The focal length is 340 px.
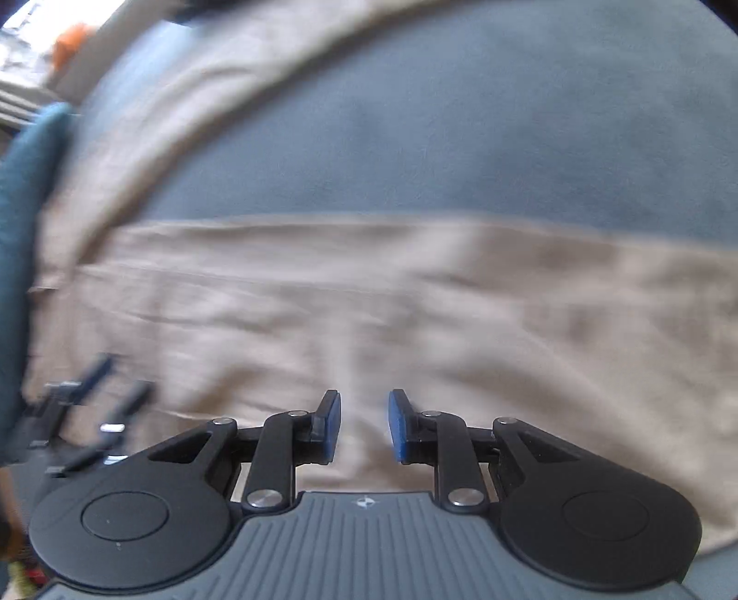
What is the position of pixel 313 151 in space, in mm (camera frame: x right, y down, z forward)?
(-38, -114, 214)

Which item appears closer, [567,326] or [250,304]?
[567,326]

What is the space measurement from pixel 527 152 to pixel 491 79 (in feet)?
0.207

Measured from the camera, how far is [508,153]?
166 millimetres

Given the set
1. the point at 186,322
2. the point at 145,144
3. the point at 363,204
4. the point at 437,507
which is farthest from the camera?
the point at 145,144

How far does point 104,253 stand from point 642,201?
1.615ft

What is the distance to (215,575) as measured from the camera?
38 millimetres

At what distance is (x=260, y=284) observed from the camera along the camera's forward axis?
21.4 centimetres

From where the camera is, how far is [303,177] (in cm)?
21.3

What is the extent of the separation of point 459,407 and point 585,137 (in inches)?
6.67

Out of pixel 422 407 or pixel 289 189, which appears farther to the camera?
pixel 289 189

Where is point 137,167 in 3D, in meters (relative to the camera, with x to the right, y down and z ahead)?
(-0.253, -0.164, 0.287)

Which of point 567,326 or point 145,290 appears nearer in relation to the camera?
point 567,326

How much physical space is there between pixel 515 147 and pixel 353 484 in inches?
8.31

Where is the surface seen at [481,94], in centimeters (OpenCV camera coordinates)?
(7.0, -14.0, 17.4)

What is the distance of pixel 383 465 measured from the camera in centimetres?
16.9

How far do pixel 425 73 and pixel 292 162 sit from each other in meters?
0.113

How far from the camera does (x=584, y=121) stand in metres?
0.149

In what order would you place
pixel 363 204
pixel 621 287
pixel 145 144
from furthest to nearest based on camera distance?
1. pixel 145 144
2. pixel 363 204
3. pixel 621 287

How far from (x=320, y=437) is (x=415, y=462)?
29 millimetres

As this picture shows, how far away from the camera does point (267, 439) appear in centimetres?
8.2

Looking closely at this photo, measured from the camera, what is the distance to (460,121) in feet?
0.584

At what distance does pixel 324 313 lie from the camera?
195 mm
